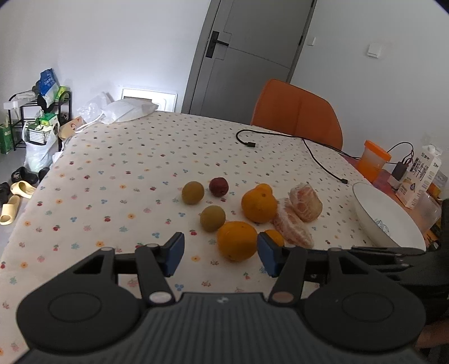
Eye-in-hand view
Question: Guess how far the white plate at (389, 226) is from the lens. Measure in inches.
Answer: 12.6 in

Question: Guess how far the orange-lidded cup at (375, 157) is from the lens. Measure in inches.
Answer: 19.6 in

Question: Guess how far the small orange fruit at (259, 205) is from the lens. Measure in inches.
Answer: 9.0 in

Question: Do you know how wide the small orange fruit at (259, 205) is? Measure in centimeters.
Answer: 4.1 cm

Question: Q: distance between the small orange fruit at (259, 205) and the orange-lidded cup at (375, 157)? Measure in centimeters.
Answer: 50.7 cm

